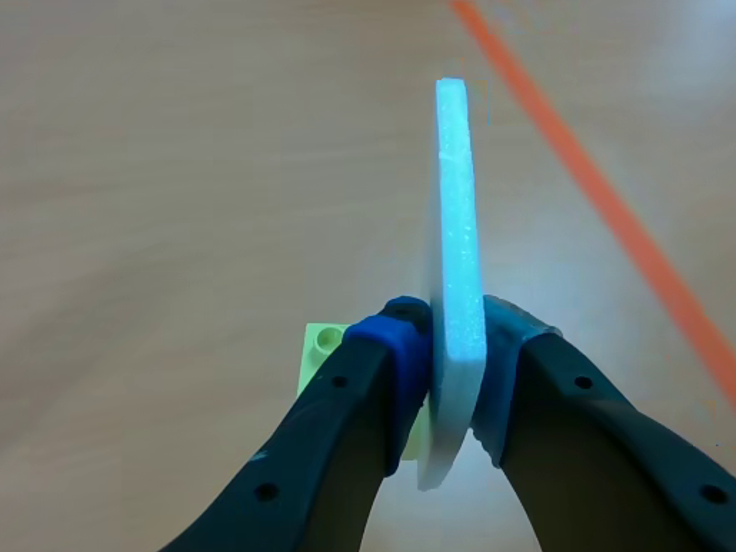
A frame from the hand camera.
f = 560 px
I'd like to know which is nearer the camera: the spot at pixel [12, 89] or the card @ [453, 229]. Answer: The card @ [453, 229]
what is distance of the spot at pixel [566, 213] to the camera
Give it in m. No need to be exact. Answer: About 0.32 m
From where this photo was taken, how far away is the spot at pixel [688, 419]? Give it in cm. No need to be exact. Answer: About 24 cm
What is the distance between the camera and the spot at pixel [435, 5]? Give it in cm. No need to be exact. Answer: About 47 cm
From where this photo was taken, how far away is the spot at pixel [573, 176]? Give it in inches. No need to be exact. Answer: About 14 in
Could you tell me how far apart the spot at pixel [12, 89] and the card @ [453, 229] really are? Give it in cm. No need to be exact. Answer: About 40 cm
